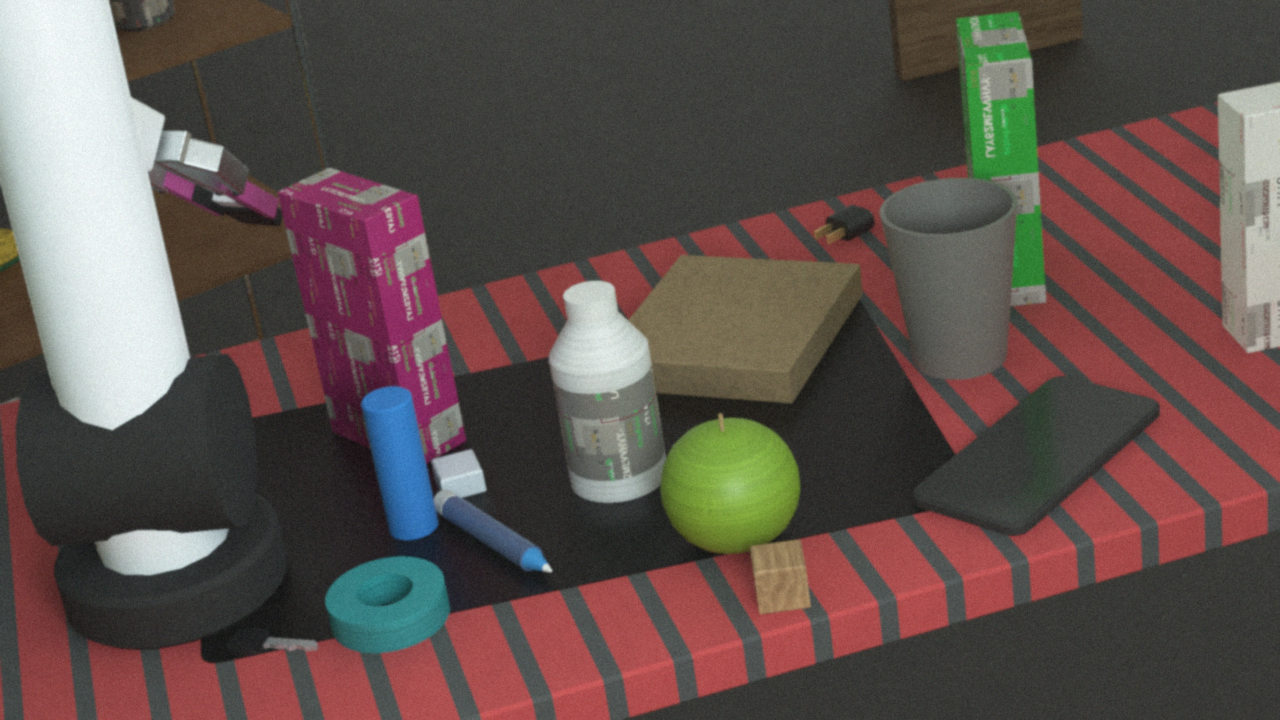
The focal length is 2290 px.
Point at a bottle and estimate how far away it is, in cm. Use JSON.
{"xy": [606, 399], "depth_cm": 133.0}
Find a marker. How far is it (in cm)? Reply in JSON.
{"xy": [490, 531], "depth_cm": 132.6}
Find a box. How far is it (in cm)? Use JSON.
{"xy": [371, 303], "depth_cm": 138.3}
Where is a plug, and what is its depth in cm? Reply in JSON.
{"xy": [846, 224], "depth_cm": 162.8}
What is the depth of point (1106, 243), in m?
1.577
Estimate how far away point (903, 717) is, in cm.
235.0
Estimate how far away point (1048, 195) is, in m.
1.658
